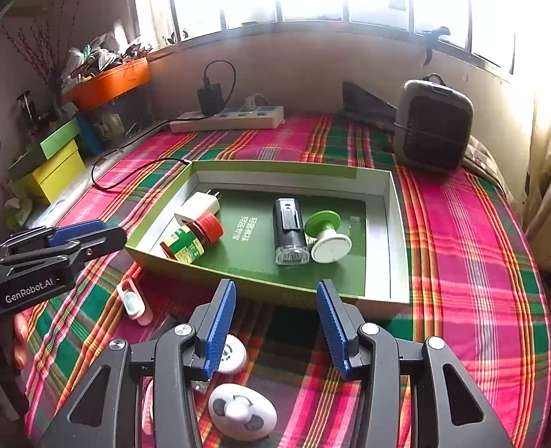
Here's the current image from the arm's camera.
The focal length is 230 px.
Of point (311, 209) and point (129, 89), nearest the camera position is point (311, 209).
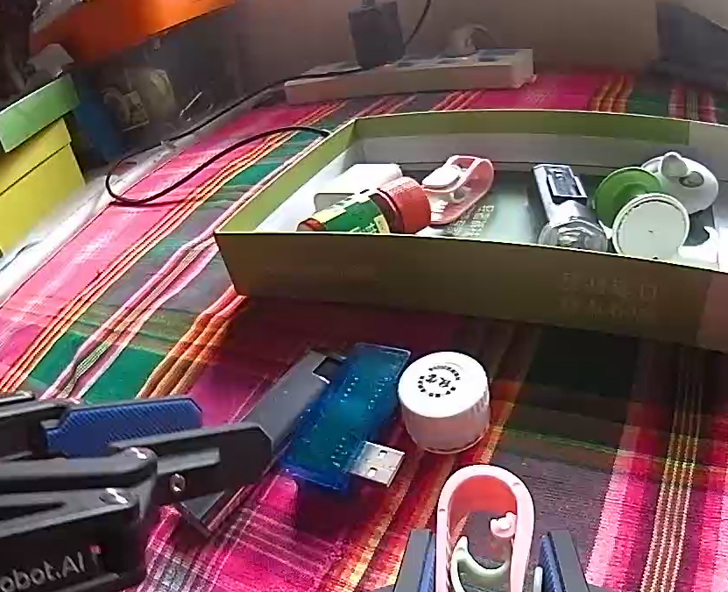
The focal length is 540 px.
Of point (357, 491) and point (258, 409), nearest the camera position is point (357, 491).
